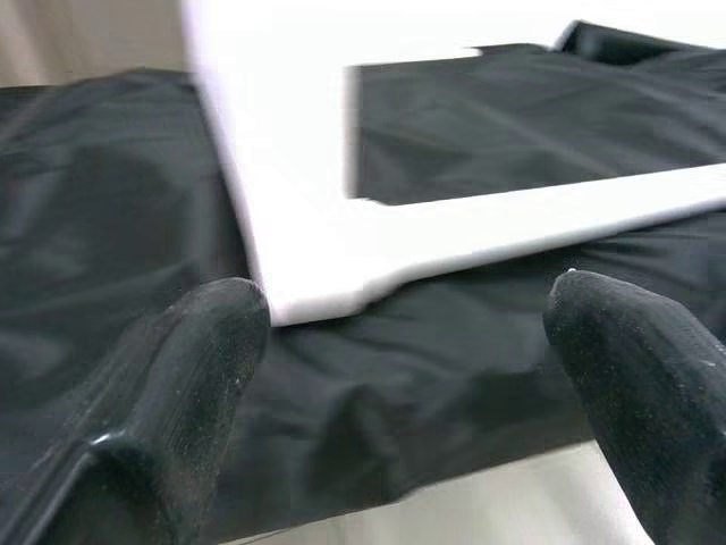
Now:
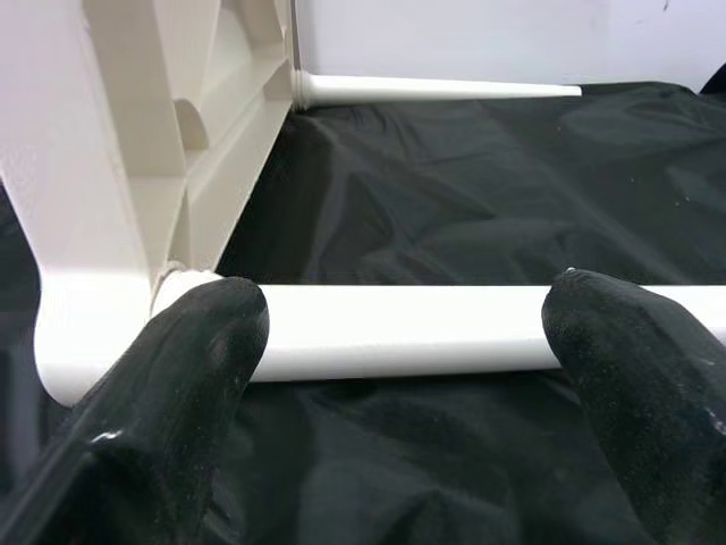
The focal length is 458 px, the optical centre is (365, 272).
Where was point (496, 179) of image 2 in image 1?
[468, 125]
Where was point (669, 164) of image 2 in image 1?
[578, 101]
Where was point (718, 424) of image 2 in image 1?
on the gripper
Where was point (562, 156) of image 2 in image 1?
[501, 103]
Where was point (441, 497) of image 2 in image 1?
hidden
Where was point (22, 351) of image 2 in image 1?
hidden
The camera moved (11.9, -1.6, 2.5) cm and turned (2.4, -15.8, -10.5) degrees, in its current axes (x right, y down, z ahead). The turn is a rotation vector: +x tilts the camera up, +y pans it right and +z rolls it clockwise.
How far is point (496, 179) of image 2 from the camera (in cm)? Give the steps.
Match in image 1: (468, 125)
Lens distortion: small
With the camera's turn undone = (468, 125) rotated by (-2.4, 15.8, 10.5) degrees = (638, 166)
Shift in x = 638 - 496 = 142 px
Pixels from centre = 638 - 365 = 273 px
Depth = (focal length · move right - pixels from centre · move ahead) / shift = (458 · 11.9 - 273 · 2.5) / 142 = (5450.2 - 682.5) / 142 = 4767.7 / 142 = 33.6 cm
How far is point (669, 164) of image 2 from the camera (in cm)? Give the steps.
Match in image 1: (578, 101)
Lens distortion: small
With the camera's turn undone = (578, 101) rotated by (-2.4, 15.8, 10.5) degrees = (788, 152)
Shift in x = 788 - 669 = 119 px
Pixels from centre = 788 - 365 = 423 px
Depth = (focal length · move right - pixels from centre · move ahead) / shift = (458 · 11.9 - 423 · 2.5) / 119 = (5450.2 - 1057.5) / 119 = 4392.7 / 119 = 36.9 cm
